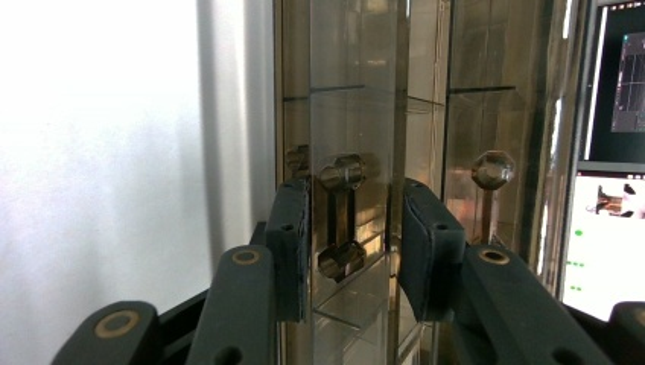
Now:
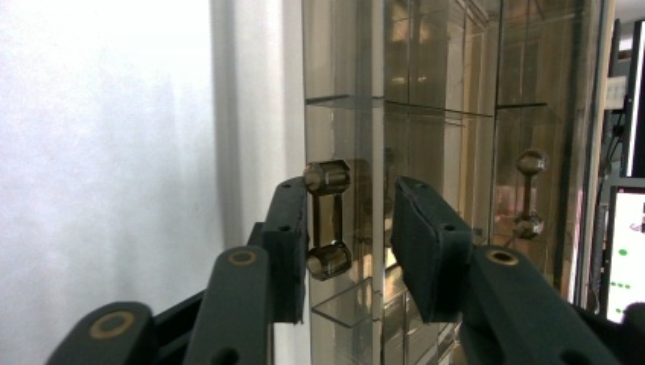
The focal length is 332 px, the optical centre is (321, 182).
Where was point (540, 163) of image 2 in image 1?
[505, 172]
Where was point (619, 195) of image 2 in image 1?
[578, 178]
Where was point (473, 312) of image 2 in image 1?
on the gripper
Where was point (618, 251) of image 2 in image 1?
[574, 232]
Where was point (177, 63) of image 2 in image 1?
out of view
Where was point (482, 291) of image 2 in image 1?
on the gripper
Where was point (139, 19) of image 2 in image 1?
out of view
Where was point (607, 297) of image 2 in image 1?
[563, 275]
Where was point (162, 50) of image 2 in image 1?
out of view
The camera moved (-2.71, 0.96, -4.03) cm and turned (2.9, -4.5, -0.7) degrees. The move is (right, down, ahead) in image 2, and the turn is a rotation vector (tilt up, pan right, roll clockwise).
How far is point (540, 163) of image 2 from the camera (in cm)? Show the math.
Same point in image 1: (505, 172)
Lens distortion: small
With the camera's turn undone = (505, 172) rotated by (-2.9, 4.5, 0.7) degrees = (541, 191)
Disparity in y = 191 - 163 = 28 px
Pixels from centre = 191 - 182 = 9 px
Depth = (focal length * move down - pixels from centre * move ahead) / disparity = (332 * 0.96 - 9 * (-4.03)) / 28 = (318.72 - (-36.27)) / 28 = 354.99 / 28 = 12.7 cm
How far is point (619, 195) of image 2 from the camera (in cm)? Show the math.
Same point in image 1: (578, 178)
Lens distortion: small
With the camera's turn undone = (578, 178) rotated by (-2.9, 4.5, 0.7) degrees = (623, 199)
Disparity in x = 623 - 619 = 4 px, too small to triangulate
Depth ~ 104.9 cm
